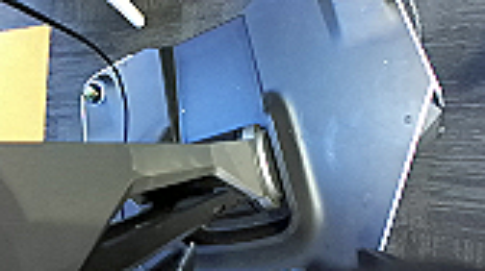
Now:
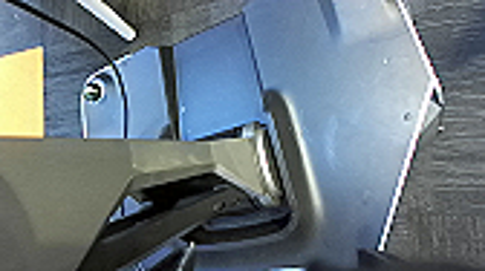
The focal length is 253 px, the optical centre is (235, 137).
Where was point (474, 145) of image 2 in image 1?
[471, 168]
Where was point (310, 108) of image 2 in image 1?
[310, 110]
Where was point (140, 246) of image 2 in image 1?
on the gripper
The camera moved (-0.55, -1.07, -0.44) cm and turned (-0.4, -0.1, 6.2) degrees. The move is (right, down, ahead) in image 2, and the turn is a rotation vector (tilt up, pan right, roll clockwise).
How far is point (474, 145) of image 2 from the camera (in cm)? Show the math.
In image 1: (471, 168)
Lens distortion: small
Corrected for the turn = (471, 168) rotated by (0.4, 0.1, -6.2) degrees = (474, 141)
Shift in y = 141 − 145 = -4 px, too small to triangulate
Depth ≈ 53.9 cm
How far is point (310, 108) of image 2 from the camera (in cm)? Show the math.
In image 1: (310, 110)
Lens distortion: small
Corrected for the turn = (310, 110) rotated by (0.4, 0.1, -6.2) degrees = (307, 100)
Shift in y = 100 − 108 = -8 px, too small to triangulate
Depth ≈ 39.8 cm
